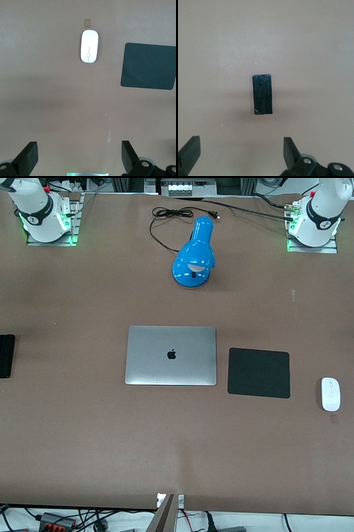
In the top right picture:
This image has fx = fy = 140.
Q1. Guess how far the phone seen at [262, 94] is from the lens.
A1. 55.5 cm

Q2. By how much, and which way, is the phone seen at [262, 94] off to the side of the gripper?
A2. 5.4 cm to the right

